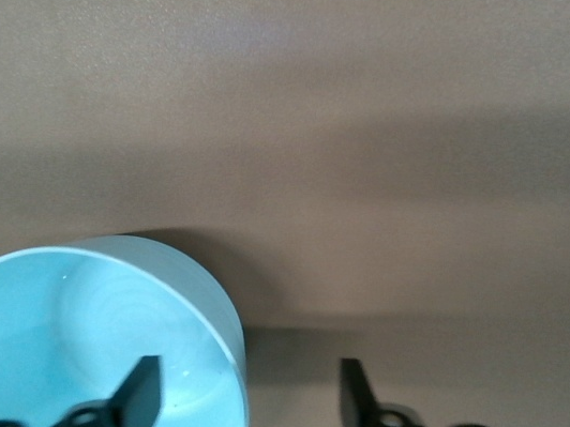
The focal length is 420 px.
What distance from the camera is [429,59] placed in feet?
0.468

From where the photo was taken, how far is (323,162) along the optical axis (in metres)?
0.157

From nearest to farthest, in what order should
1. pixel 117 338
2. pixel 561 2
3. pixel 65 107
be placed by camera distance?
pixel 561 2
pixel 65 107
pixel 117 338

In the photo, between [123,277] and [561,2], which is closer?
[561,2]

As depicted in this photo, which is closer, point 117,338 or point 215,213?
point 215,213

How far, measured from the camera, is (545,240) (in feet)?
0.507

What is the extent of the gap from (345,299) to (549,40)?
11.6cm

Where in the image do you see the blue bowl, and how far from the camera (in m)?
[74,331], 0.192 m

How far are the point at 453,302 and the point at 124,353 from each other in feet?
0.488

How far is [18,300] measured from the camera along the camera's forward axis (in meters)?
0.169

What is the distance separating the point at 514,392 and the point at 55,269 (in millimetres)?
203

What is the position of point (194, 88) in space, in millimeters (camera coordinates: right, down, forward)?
(-34, -47, 156)

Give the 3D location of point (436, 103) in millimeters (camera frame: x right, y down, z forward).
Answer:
(53, -39, 146)

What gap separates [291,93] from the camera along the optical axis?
152 millimetres

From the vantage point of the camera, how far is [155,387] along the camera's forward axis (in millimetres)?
149

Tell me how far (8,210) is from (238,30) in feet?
0.420

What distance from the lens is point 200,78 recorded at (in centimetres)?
15.4

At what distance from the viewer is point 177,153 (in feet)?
0.536
